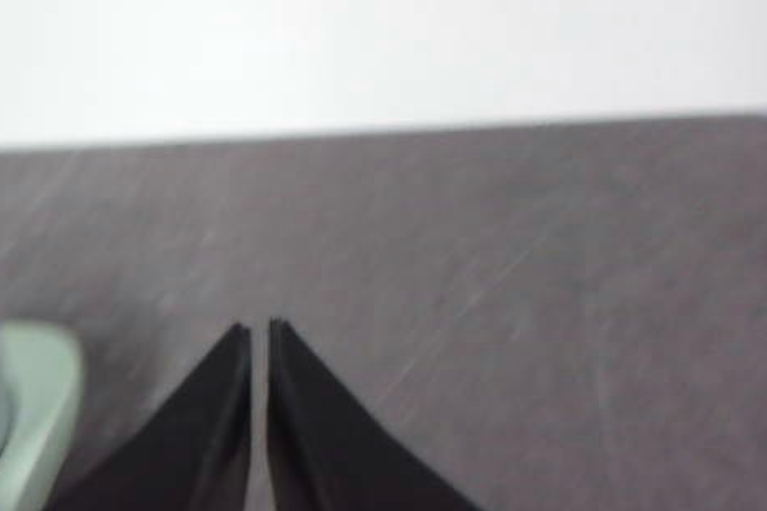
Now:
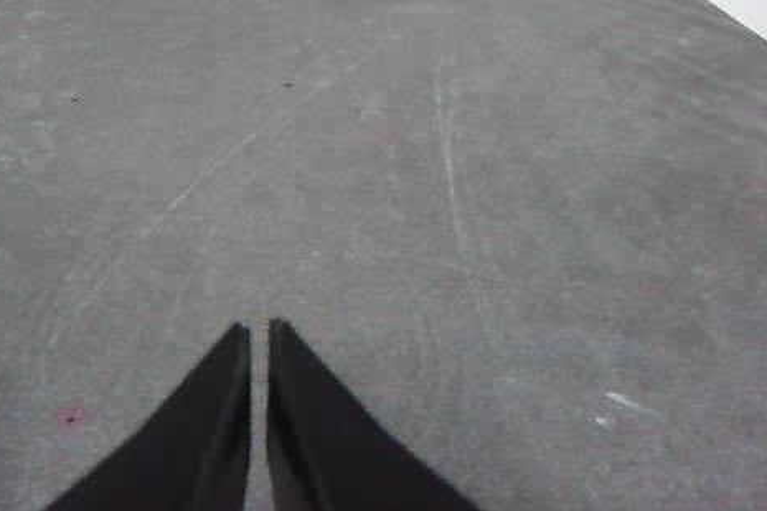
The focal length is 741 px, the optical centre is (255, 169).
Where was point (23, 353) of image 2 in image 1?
out of view
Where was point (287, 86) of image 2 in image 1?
[440, 303]
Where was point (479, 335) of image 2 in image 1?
out of view
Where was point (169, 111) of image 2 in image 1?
[333, 338]
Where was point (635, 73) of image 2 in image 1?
out of view
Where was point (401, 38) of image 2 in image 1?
[549, 238]
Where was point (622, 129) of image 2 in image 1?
out of view
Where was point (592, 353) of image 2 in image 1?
out of view
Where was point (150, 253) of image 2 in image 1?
hidden
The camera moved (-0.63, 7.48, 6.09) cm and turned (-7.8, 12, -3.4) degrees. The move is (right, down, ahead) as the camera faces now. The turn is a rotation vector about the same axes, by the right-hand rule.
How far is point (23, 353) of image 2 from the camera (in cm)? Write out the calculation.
Match in image 1: out of view, so can't triangulate
Depth ≈ 26.6 cm
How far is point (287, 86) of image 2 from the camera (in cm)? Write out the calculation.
Match in image 1: (440, 303)
Lens distortion: small
With the camera's turn undone = (440, 303) rotated by (7.8, -12, 3.4) degrees = (274, 204)
Shift in y = 204 − 86 = 118 px
Pixels from centre = 204 − 169 = 35 px
Depth = (focal length × move down − pixels from centre × move ahead) / shift = (741 × 7.48 − 35 × 6.09) / 118 = (5542.68 − 213.15) / 118 = 5329.53 / 118 = 45.2 cm
